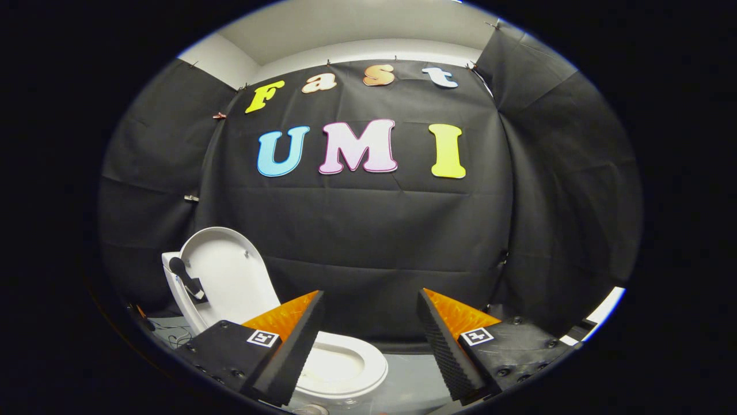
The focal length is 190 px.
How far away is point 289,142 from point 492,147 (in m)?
1.095

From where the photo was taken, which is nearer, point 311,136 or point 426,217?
point 426,217

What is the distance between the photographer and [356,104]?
2.945 ft

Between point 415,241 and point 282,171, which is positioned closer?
point 415,241

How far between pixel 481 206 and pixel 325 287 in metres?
0.824

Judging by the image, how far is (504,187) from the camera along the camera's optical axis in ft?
2.470

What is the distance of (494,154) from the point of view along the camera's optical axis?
77.9cm

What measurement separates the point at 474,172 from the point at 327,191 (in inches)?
27.32

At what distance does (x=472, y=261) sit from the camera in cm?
72.7

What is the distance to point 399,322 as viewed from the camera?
0.722 metres

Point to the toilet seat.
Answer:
[346, 363]

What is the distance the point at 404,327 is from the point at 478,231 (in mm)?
601

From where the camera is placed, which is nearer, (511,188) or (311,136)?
(511,188)

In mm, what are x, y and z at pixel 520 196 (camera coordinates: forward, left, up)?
(692, -692, 102)

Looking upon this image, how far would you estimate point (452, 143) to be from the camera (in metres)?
0.814

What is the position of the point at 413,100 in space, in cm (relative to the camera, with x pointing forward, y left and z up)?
(86.9, -22.4, 74.5)

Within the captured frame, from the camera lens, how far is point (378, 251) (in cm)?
77.7

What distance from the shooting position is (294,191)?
0.858 m
